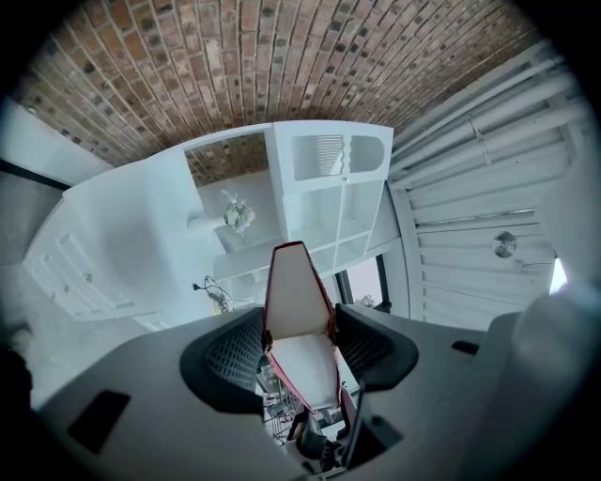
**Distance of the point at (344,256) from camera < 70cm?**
nope

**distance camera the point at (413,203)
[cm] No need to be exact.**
It's 158cm away.

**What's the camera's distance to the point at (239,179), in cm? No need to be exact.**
I'd say 124cm.

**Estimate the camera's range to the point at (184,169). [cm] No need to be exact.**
Approximately 57cm.

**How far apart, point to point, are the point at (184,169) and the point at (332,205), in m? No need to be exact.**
The distance is about 0.87m.

